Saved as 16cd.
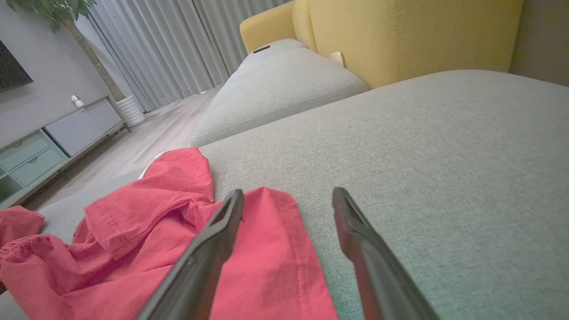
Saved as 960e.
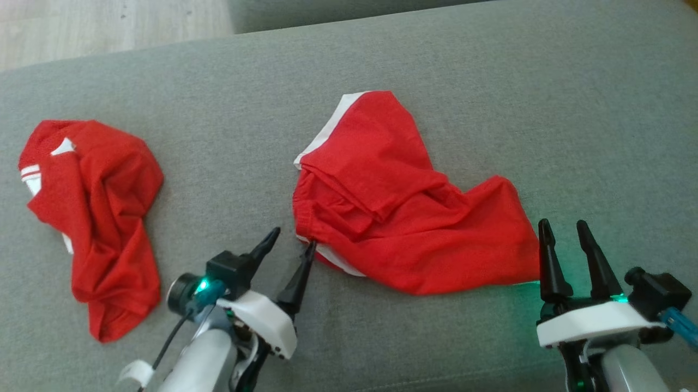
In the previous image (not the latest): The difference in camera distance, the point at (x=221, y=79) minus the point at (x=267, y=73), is 2611 mm.
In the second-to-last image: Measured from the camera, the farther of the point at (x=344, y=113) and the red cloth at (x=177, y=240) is the point at (x=344, y=113).
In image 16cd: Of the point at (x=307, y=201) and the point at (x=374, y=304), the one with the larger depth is the point at (x=307, y=201).
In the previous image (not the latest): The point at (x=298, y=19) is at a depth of 1794 mm.
